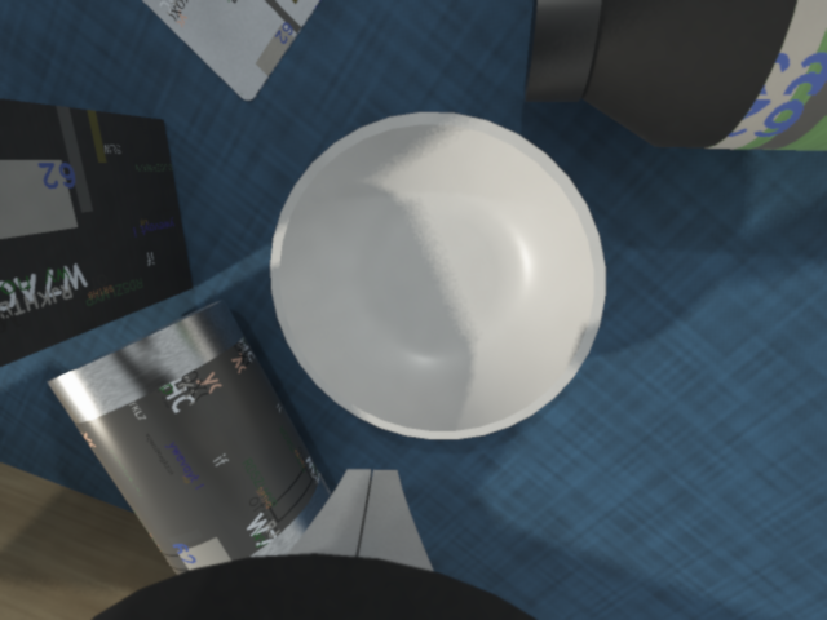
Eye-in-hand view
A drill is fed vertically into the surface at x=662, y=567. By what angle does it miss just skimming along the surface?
90°.
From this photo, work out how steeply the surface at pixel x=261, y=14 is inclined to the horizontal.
0°.
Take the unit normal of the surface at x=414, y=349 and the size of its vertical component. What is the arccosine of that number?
28°.
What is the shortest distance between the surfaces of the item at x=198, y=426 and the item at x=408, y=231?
2 cm.
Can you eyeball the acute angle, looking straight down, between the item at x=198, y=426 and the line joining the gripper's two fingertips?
65°.
